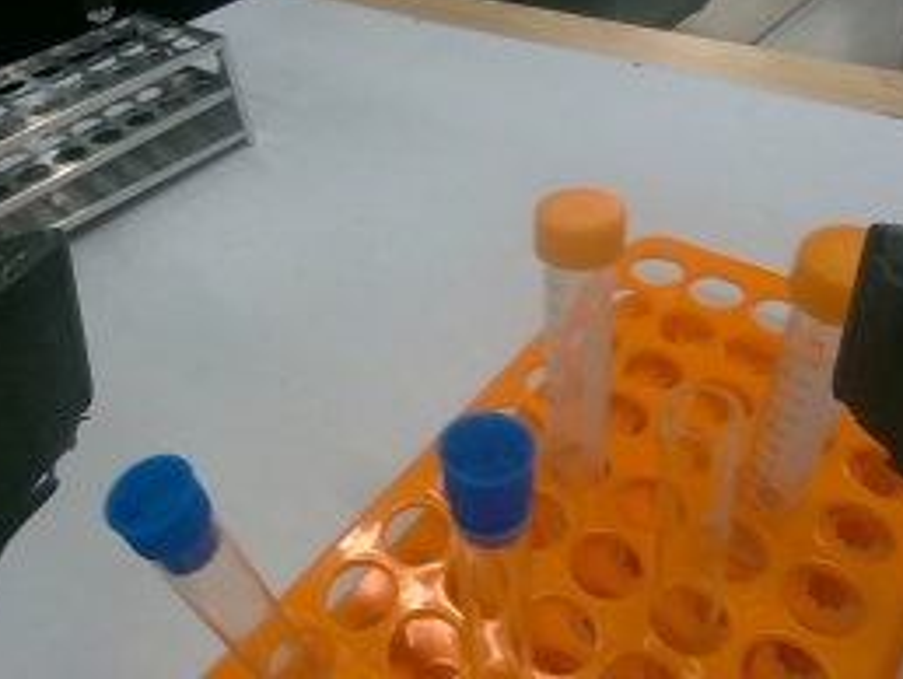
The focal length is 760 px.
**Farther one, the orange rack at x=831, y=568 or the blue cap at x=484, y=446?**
The orange rack

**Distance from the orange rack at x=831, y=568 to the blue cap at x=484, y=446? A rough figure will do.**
11 cm

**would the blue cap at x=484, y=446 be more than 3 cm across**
No

